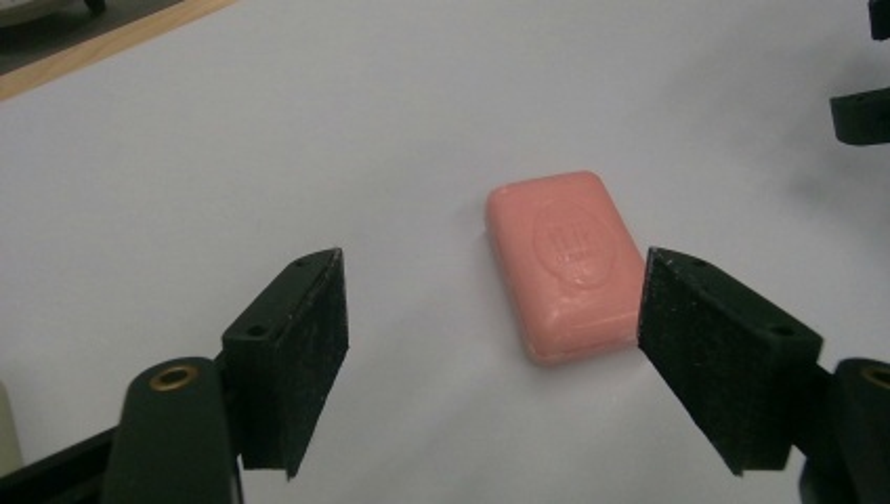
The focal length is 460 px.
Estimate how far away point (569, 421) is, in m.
0.17
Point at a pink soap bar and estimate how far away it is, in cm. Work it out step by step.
Pixel: (569, 257)
Edges: (543, 179), (599, 351)
Size in pixels = √((599 - 543)² + (351 - 179)²) = 181 px
Physical size ≈ 7.6 cm
Distance from the camera = focal length · physical size / size in pixels = 460 · 7.6 / 181 = 19.3 cm
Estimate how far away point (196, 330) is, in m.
0.20
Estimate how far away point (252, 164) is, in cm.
24.7
